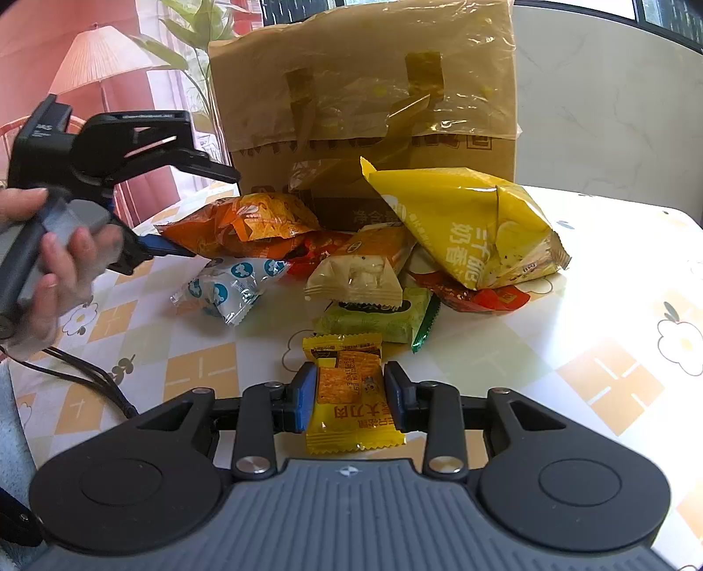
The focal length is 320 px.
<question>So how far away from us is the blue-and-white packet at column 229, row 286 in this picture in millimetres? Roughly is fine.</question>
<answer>226 mm, roughly.</answer>
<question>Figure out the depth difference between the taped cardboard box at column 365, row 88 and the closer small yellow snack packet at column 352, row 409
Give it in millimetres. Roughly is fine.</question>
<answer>108 mm behind.</answer>
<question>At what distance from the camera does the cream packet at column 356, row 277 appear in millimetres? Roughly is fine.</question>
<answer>About 182 mm.</answer>
